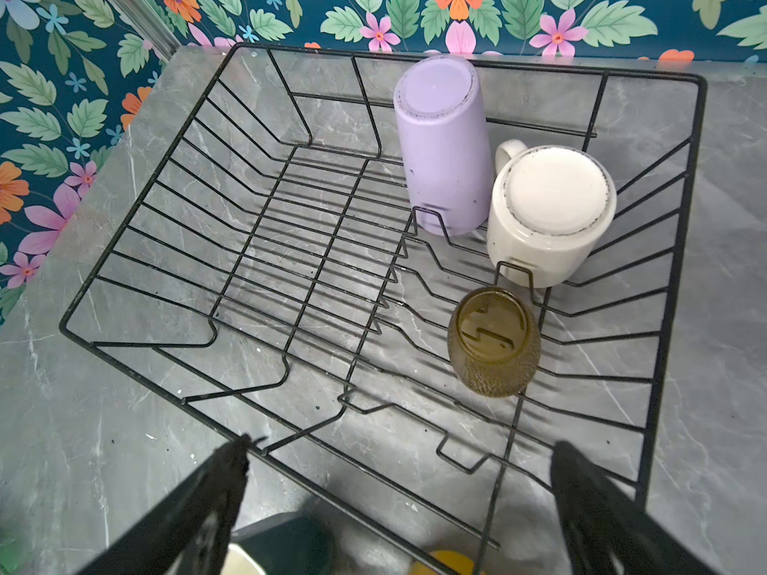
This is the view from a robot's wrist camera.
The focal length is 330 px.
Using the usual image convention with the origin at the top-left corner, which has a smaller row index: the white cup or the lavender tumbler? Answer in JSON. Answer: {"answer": "the lavender tumbler"}
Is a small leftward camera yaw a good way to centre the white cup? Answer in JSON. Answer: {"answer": "no"}
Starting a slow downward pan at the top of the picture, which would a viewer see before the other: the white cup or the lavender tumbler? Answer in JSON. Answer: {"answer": "the lavender tumbler"}
